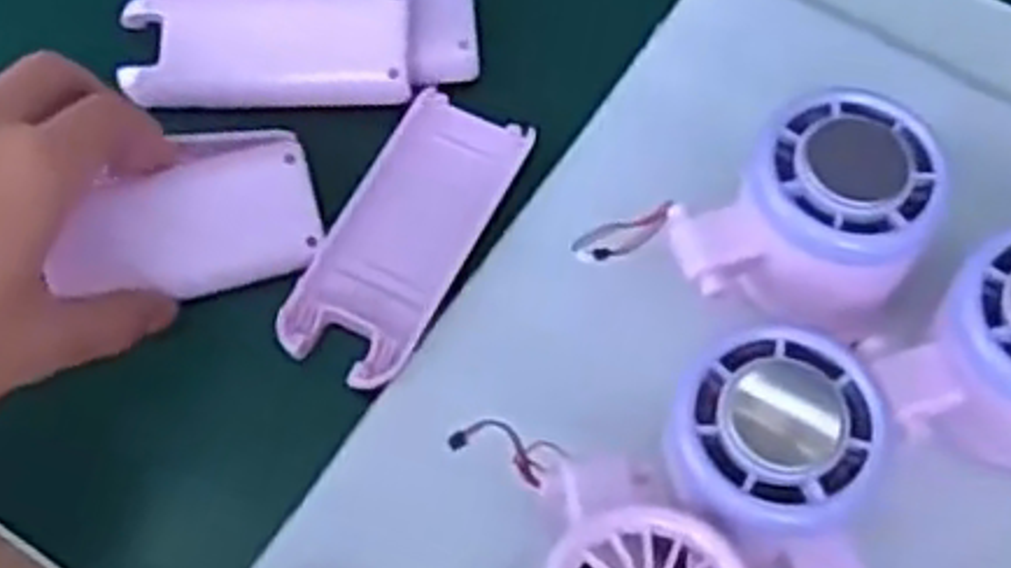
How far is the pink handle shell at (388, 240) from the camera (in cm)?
43.1
